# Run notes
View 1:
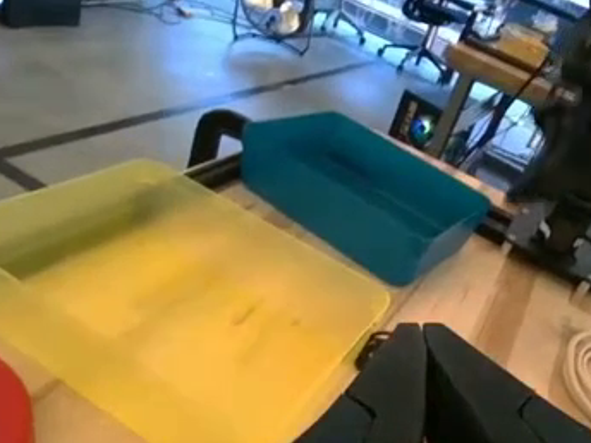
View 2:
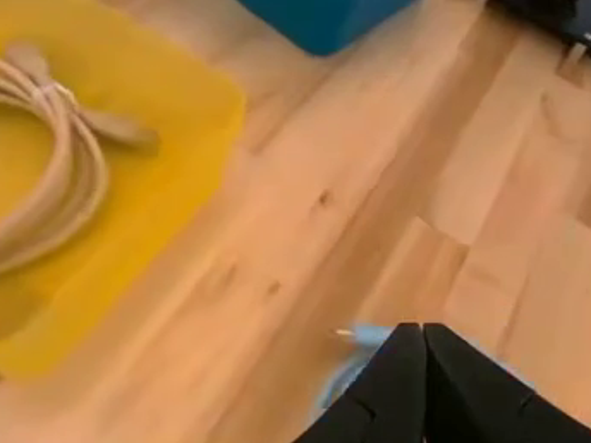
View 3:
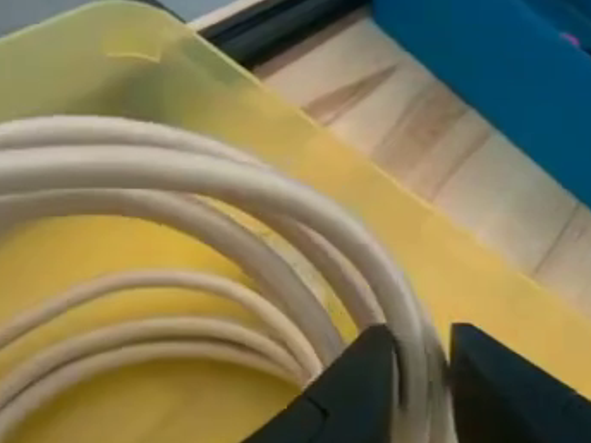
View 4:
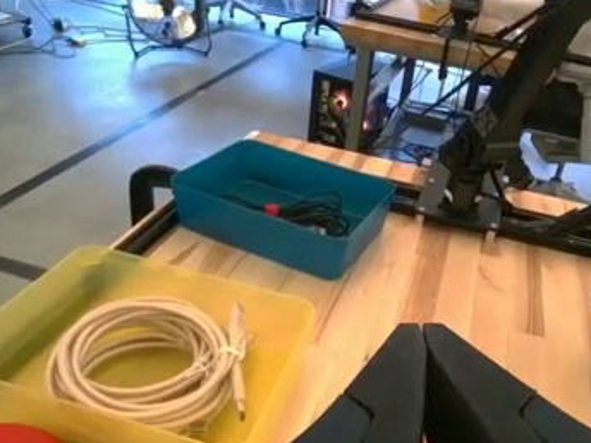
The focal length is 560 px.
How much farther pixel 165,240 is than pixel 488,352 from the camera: fifteen centimetres.
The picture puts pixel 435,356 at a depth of nine centimetres.
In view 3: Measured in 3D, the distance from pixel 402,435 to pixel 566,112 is twenty-two centimetres.
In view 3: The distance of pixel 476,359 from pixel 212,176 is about five centimetres.
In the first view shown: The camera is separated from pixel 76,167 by two hundred twenty centimetres.
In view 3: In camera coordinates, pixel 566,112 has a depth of twenty-six centimetres.
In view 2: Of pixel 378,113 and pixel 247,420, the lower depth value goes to pixel 247,420.
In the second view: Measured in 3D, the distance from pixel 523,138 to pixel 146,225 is thirty-one centimetres.
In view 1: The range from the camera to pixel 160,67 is three hundred twenty-nine centimetres.
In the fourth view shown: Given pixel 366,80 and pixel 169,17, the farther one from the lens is pixel 169,17.
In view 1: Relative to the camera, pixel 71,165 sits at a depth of two hundred twenty centimetres.
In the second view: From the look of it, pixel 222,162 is thirty-four centimetres from the camera.
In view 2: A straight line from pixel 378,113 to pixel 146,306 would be twenty-two centimetres long.
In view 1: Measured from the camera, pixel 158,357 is forty centimetres away.
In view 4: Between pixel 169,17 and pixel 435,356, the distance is four hundred fifty-one centimetres.
